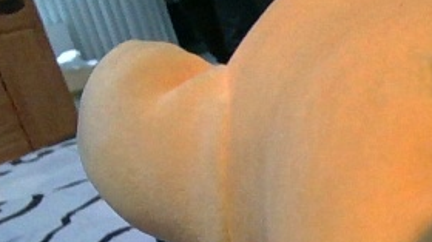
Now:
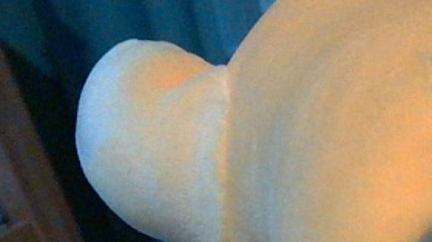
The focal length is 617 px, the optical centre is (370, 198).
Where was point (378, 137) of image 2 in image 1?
moved
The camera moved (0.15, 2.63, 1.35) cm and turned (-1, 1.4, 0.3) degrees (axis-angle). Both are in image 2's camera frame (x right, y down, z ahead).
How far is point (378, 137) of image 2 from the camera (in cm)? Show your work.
Same point in image 1: it moved, so can't triangulate
Estimated depth ≈ 6.8 cm
